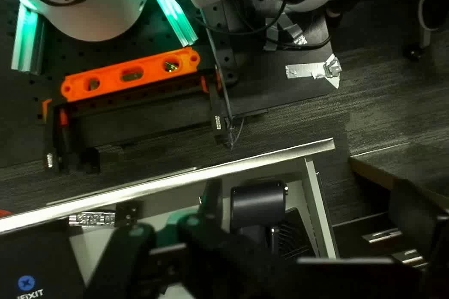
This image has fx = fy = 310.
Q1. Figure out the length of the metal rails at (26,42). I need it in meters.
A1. It's about 0.084 m long.

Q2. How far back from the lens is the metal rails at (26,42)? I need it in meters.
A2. It's about 0.428 m away.

